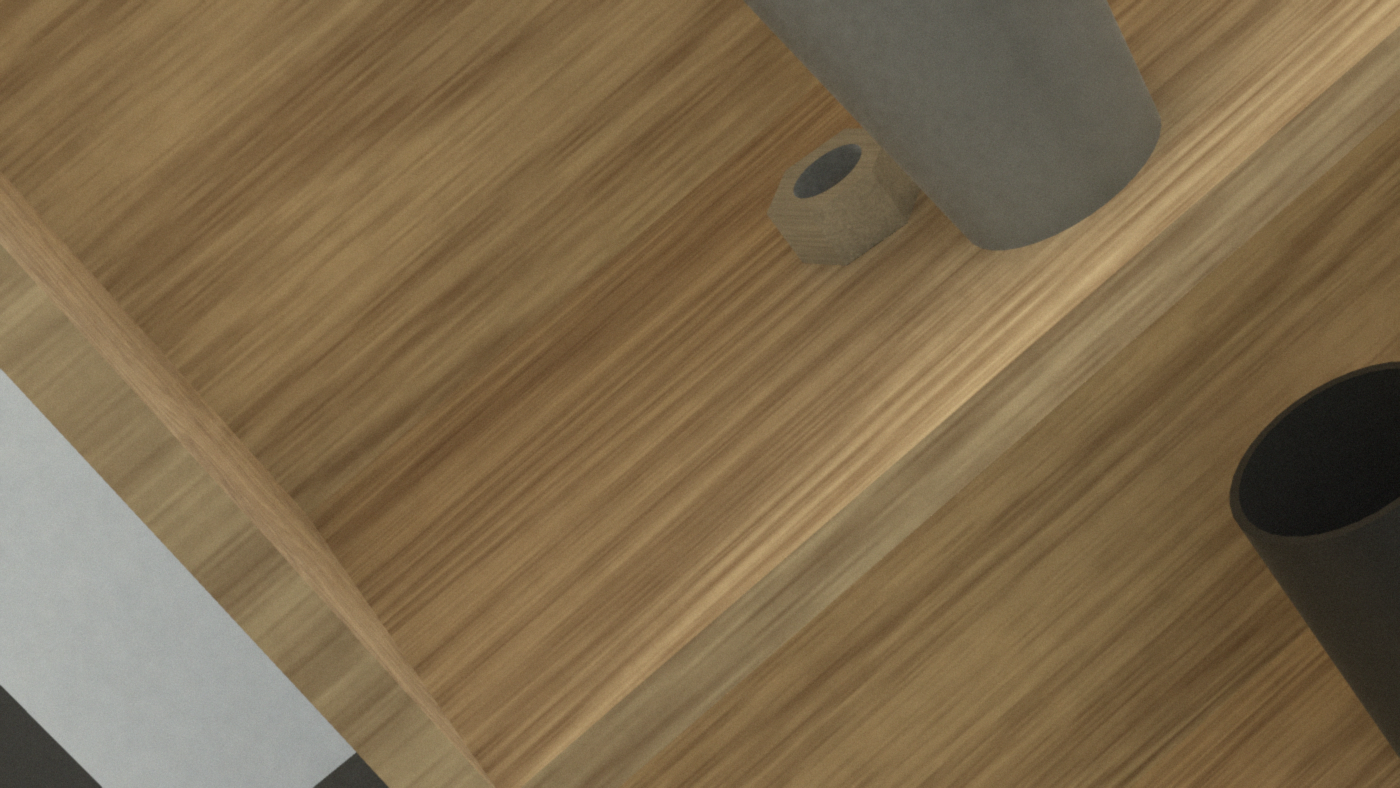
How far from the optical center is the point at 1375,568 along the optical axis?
755mm

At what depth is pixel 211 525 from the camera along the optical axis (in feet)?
1.830

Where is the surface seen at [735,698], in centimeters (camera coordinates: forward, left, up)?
(83.6, -1.1, -9.0)

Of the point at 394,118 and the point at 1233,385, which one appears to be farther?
the point at 1233,385

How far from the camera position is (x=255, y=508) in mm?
601

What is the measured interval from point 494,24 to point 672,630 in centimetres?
21.5

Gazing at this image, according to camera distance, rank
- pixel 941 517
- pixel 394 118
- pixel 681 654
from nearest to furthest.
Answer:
1. pixel 681 654
2. pixel 394 118
3. pixel 941 517

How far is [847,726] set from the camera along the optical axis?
0.852 m

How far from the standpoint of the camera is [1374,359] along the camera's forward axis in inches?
34.68

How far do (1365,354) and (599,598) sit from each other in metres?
0.338

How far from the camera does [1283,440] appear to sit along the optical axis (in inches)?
31.84

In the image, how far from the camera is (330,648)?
57.3cm

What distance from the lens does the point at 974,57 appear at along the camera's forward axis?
2.007 feet

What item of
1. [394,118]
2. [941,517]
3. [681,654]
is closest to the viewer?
[681,654]

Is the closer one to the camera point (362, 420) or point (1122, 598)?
point (362, 420)

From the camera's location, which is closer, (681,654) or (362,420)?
(681,654)

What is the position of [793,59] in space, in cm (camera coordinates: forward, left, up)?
(78.7, -2.6, 9.4)

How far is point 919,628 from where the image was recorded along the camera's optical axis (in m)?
0.851

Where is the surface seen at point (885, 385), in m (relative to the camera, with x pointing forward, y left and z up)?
(0.636, -0.042, 0.002)

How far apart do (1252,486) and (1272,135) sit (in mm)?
204

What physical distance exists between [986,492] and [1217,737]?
4.61 inches

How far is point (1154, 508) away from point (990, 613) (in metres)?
0.061

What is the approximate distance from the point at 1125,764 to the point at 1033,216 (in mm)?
303
